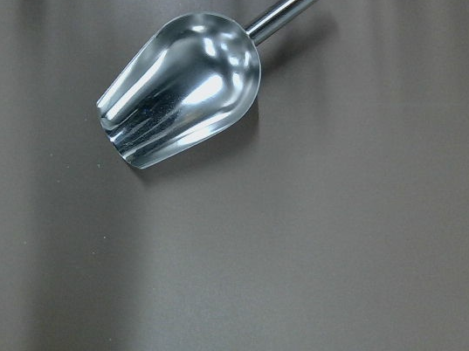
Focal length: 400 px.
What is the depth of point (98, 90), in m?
0.360
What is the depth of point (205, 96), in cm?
33.0
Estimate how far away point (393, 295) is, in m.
0.340
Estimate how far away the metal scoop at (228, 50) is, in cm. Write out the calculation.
Real span ≈ 7.7 cm
Edges: (208, 13), (254, 99)
Apparent span = √((254 − 208)² + (99 − 13)²) = 98 px
Distance = focal length × real span / apparent span = 400 × 7.7 / 98 = 31.4 cm
